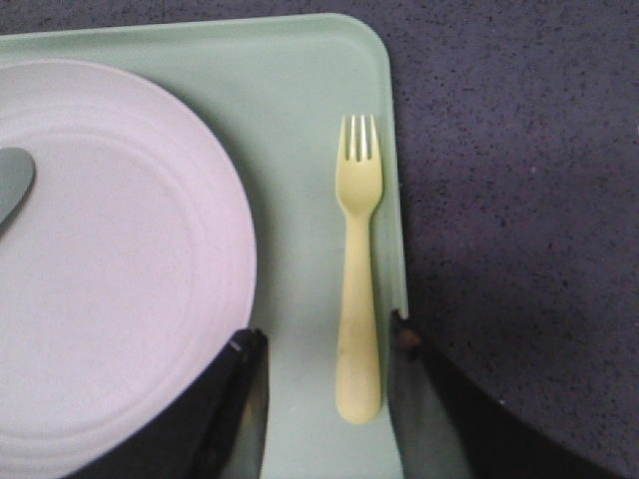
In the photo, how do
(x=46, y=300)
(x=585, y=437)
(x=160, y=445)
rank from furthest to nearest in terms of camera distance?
1. (x=46, y=300)
2. (x=585, y=437)
3. (x=160, y=445)

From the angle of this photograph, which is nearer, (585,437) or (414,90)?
(585,437)

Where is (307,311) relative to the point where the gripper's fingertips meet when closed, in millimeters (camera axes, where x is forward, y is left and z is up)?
(141, 8, -12)

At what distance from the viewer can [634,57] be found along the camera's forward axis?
0.923ft

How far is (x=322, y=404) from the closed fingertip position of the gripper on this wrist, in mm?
142

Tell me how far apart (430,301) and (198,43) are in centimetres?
20.0

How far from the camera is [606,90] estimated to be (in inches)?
10.94

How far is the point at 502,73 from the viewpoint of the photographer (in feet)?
0.931

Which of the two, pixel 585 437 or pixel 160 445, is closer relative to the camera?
pixel 160 445

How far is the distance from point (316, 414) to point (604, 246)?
0.565 feet

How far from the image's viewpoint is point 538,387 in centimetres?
24.4

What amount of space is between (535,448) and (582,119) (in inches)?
10.08

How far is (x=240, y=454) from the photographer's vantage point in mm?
80

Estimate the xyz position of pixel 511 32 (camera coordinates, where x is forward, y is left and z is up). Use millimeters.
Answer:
(289, -114, 114)

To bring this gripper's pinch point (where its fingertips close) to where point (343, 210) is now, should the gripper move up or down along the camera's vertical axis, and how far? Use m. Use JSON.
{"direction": "up", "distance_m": 0.042}

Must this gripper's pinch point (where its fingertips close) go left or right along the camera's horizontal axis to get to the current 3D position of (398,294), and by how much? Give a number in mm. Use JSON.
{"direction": "right", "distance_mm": 39}

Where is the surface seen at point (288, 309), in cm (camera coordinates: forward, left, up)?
(25.8, 1.5, -4.3)

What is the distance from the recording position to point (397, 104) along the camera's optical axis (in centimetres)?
28.3

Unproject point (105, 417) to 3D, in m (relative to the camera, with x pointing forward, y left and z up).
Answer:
(0.250, 0.106, -0.096)

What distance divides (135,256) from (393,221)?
0.140 m

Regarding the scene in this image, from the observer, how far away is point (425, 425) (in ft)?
0.256

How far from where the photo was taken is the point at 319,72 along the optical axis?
0.940 ft

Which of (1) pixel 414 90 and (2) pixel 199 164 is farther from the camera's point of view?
(1) pixel 414 90

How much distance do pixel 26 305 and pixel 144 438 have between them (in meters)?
0.230

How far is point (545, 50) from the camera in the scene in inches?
11.23

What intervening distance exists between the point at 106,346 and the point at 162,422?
20.2 cm

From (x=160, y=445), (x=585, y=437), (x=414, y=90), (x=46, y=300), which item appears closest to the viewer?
(x=160, y=445)
